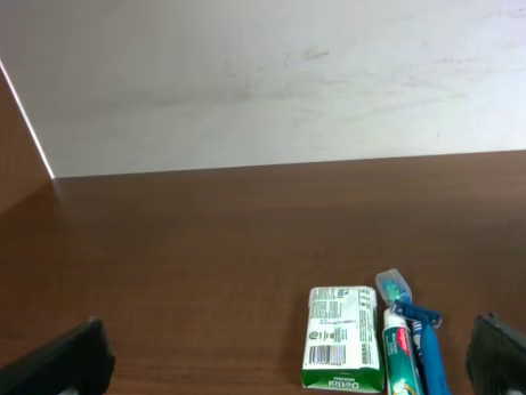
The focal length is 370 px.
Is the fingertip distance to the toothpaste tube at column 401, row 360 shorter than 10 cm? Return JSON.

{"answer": false}

